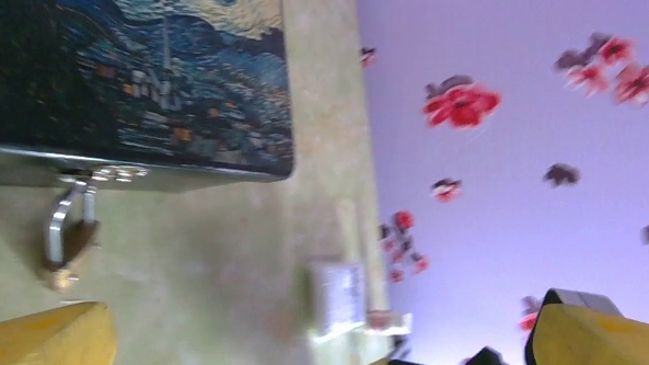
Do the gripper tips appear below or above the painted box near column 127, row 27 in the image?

below

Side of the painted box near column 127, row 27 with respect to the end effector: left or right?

left

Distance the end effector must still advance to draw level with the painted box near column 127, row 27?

96 mm

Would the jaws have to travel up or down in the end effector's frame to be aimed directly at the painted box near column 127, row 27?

up

